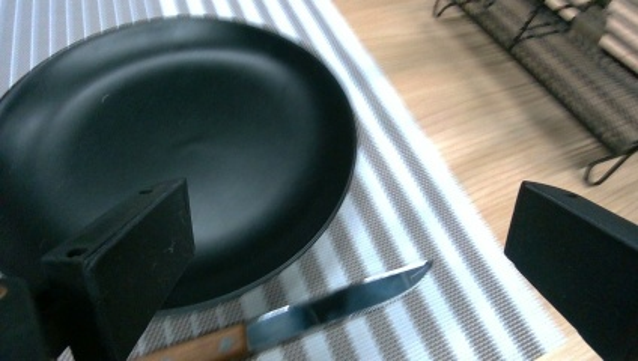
Input: Along the viewing direction, how far away is the knife seen at (244,339)?
Output: I'd say 15.1 cm.
Input: Along the viewing direction, how far away is the black frying pan seen at (196,100)?
Output: I'd say 22.9 cm.
Input: Along the viewing direction, how far away is the striped placemat seen at (470,316)?
Output: I'd say 17.2 cm.
